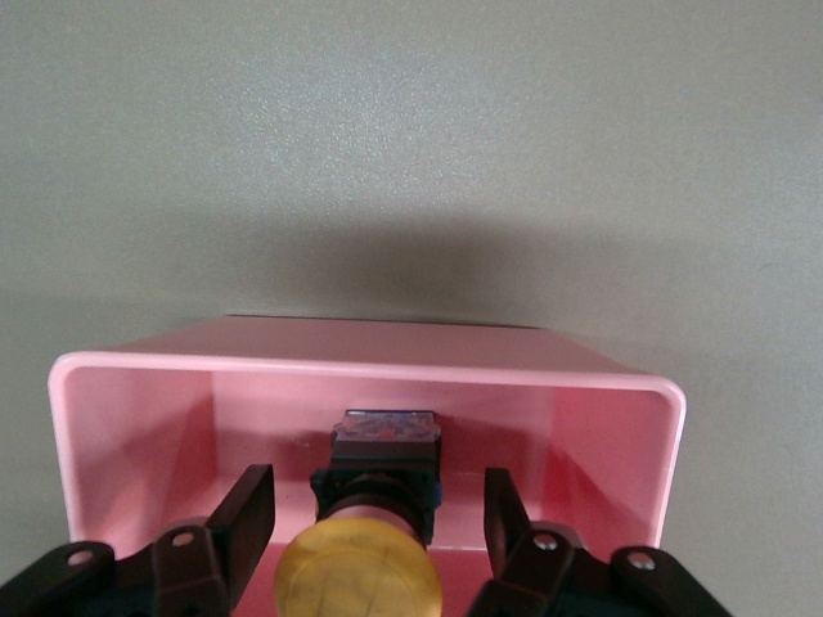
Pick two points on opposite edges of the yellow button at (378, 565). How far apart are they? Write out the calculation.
Physical size ~ 3.6 cm
Edge pixels: (277, 565), (435, 565)
Size in pixels = 435 - 277 = 158 px
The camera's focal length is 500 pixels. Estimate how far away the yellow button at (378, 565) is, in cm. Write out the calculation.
Depth = focal length * physical size / size in pixels = 500 * 3.6 / 158 = 11.4 cm
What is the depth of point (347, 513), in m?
0.124
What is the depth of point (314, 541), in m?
0.112
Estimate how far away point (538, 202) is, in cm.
17.5
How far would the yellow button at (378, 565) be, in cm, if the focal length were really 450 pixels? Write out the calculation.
Depth = focal length * physical size / size in pixels = 450 * 3.6 / 158 = 10.3 cm
